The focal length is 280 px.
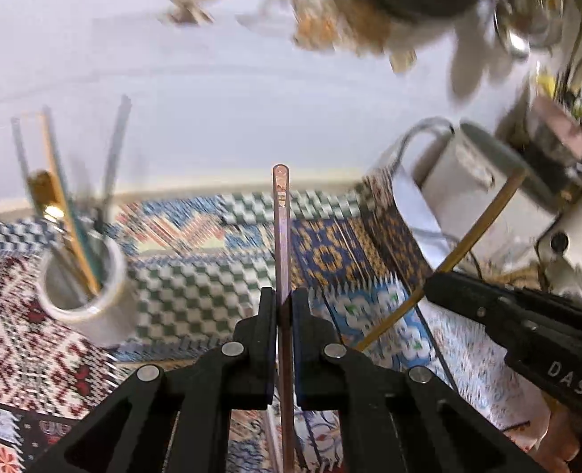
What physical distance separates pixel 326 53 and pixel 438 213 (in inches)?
12.11

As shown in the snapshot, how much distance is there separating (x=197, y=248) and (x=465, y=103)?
20.82 inches

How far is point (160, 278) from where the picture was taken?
297 mm

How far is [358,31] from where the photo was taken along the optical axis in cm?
25.7

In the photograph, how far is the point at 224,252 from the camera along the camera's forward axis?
1.133 ft

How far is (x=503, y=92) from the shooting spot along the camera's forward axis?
39.6 cm

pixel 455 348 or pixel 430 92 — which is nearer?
pixel 455 348

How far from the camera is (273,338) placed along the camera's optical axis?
0.089 m

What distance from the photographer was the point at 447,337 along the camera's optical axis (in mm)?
329

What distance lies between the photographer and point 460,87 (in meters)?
0.363

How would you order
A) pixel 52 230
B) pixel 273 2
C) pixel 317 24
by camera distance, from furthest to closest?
pixel 317 24 > pixel 273 2 > pixel 52 230

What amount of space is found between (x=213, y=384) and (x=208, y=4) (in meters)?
0.302

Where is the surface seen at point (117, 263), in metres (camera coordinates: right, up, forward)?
(-0.147, -0.024, 0.200)

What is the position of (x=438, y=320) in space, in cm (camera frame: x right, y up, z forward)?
(21.6, -12.4, 34.6)

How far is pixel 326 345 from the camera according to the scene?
83 millimetres

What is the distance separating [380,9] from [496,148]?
0.369 meters

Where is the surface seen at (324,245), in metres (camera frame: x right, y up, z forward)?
(0.049, -0.013, 0.394)

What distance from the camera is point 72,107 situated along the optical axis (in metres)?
0.209

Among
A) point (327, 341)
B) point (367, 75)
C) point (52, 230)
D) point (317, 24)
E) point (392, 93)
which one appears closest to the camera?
point (327, 341)

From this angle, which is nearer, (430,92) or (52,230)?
(52,230)

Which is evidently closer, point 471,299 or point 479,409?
point 471,299

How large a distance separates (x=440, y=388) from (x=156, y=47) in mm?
329

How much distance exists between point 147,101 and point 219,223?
0.617 ft
